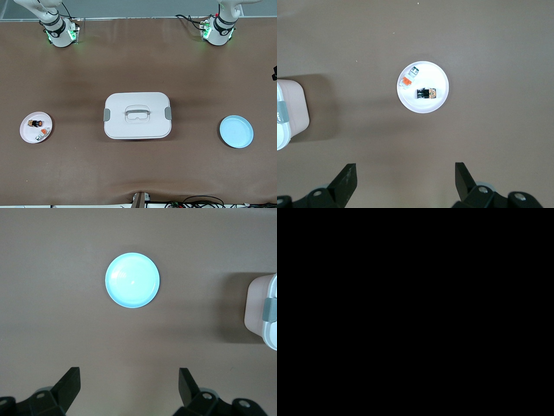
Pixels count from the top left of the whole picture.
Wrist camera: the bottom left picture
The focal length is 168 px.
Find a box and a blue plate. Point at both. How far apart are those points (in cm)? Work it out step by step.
Box: pixel (263, 310), depth ≈ 46.2 cm
Blue plate: pixel (132, 279), depth ≈ 58.3 cm
Offset across the image ≈ 38.4 cm
Depth offset = 58.3 − 46.2 = 12.1 cm
Distance = √(offset across the image² + depth offset²) = √(38.4² + 12.1²) = 40.3 cm
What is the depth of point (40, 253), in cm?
57.8
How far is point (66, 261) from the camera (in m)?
0.582
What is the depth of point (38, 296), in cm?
60.2
